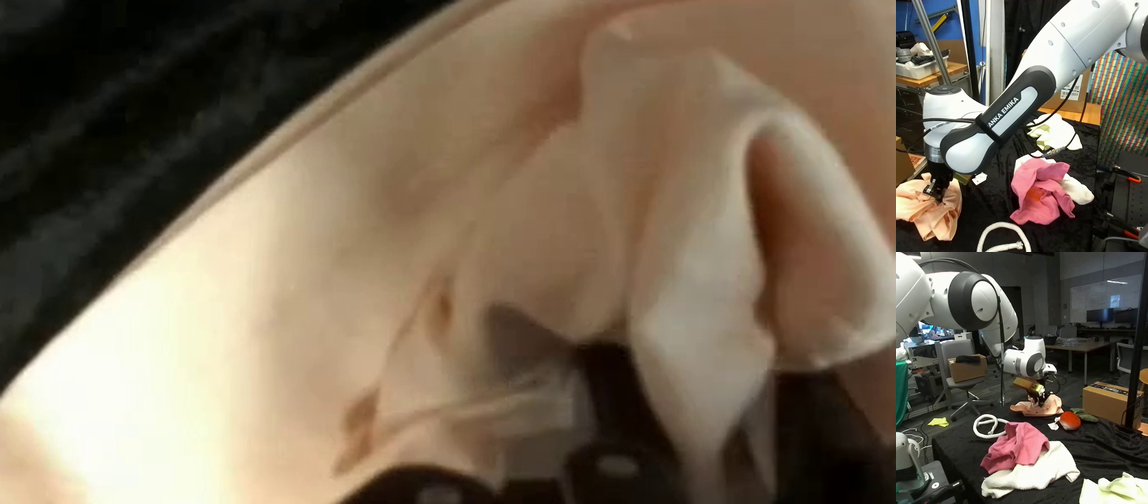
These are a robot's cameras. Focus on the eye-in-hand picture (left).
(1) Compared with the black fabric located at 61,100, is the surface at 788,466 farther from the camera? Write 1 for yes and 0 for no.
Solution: 0
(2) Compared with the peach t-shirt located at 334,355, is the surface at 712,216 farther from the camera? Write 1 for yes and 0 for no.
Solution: 0
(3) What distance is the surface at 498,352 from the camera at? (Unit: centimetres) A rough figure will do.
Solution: 16 cm
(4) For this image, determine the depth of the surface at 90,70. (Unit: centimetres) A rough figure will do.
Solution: 18 cm
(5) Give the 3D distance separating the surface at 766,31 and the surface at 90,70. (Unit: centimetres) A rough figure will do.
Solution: 10 cm
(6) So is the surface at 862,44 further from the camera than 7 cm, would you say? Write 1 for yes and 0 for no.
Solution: 1
